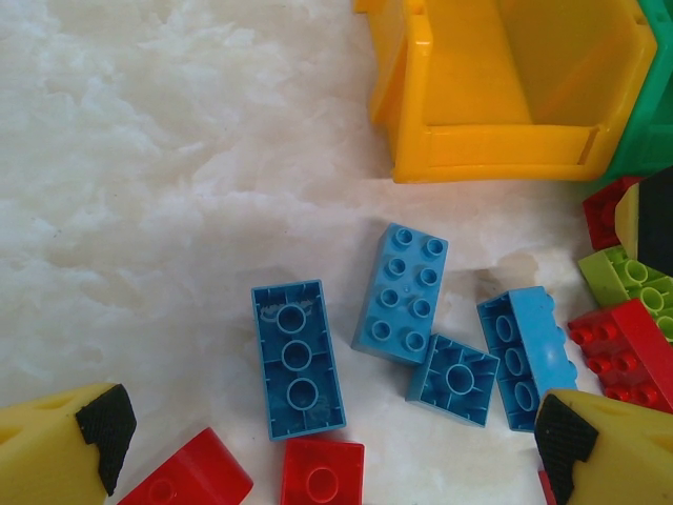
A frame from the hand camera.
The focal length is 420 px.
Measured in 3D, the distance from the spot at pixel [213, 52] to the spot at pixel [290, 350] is 18.9cm.
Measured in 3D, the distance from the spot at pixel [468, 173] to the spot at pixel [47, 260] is 21.0cm.
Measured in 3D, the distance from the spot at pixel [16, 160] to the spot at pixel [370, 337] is 20.2cm.
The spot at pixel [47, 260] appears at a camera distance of 19.7cm.
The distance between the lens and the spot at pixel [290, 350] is 18.2cm.
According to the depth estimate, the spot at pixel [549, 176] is 21.7cm from the camera.
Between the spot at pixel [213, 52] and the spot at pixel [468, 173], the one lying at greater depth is the spot at pixel [213, 52].
